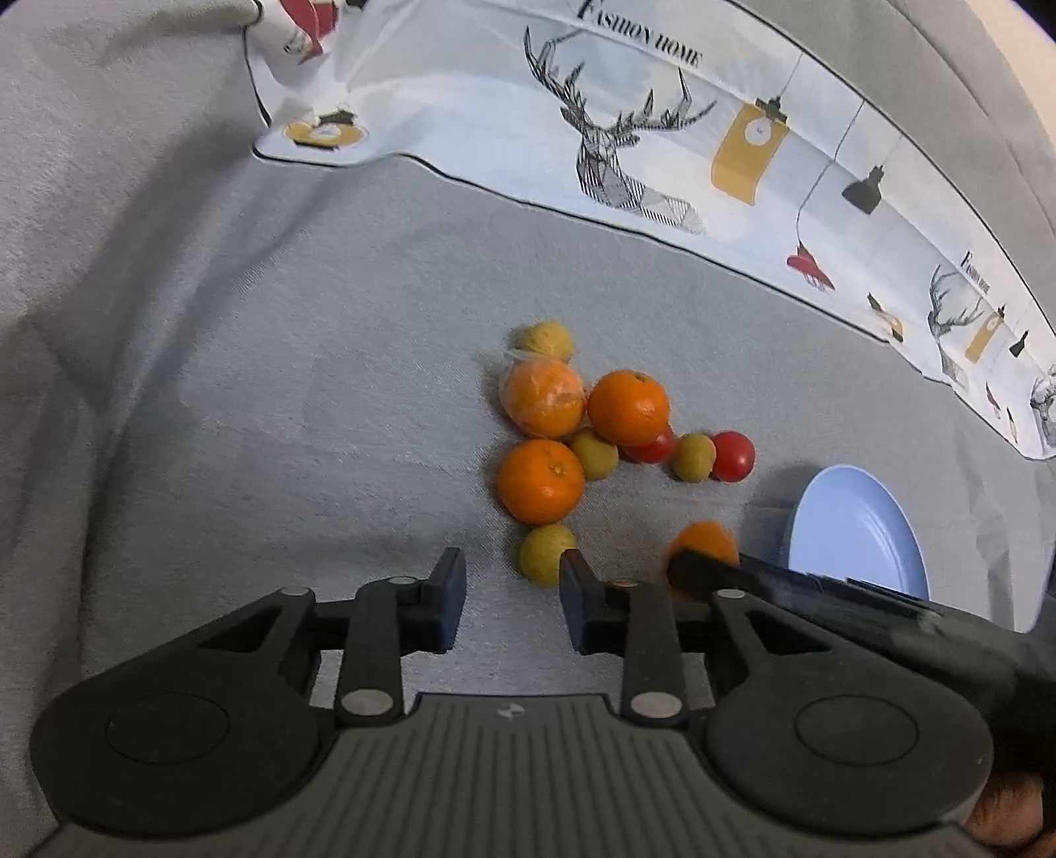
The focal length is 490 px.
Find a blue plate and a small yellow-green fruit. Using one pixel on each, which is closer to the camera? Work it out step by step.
Blue plate: at (849, 528), depth ≈ 29.7 cm
Small yellow-green fruit: at (544, 546), depth ≈ 20.0 cm
Depths: 20.0 < 29.7
Answer: small yellow-green fruit
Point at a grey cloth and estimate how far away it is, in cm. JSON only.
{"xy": [251, 362], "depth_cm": 20.5}
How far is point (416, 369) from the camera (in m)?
0.236
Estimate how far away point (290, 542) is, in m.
0.182
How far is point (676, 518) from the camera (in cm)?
25.9
